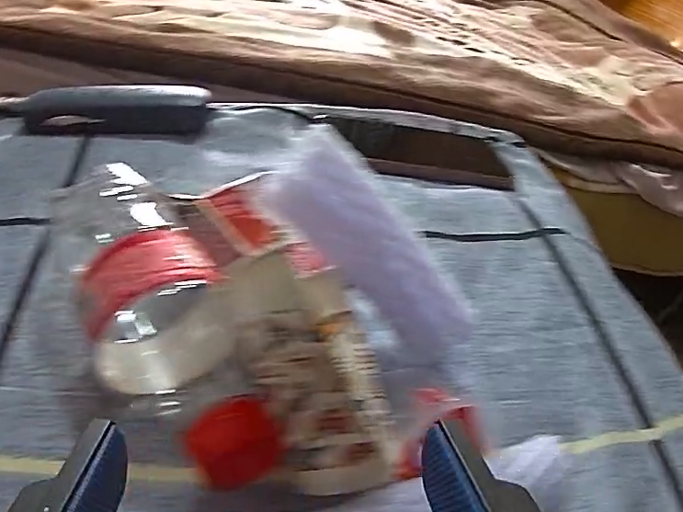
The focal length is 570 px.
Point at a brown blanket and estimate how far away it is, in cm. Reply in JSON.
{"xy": [583, 98], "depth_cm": 86.2}
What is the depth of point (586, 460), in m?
0.21
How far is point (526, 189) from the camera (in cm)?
41.9
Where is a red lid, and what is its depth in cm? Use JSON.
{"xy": [235, 443], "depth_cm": 17.0}
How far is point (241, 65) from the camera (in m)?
0.70
